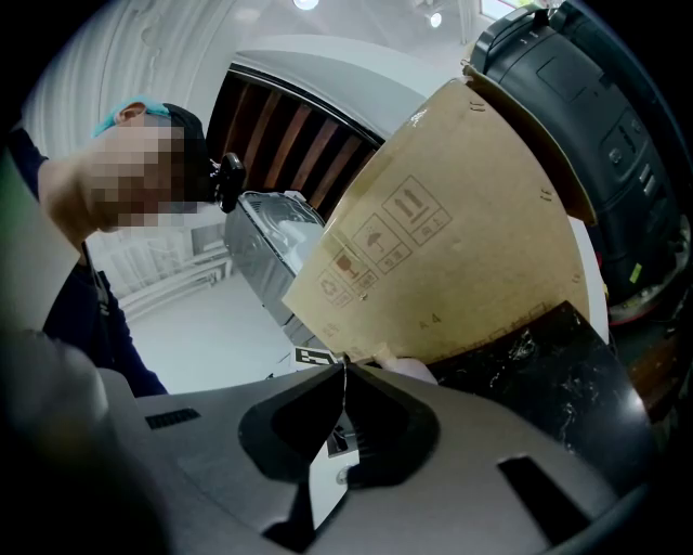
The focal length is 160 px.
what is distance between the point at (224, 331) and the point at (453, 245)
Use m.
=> 2.648
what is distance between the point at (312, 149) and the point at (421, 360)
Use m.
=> 1.803
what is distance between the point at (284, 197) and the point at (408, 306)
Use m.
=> 1.174
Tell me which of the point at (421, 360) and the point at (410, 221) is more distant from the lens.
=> point at (421, 360)
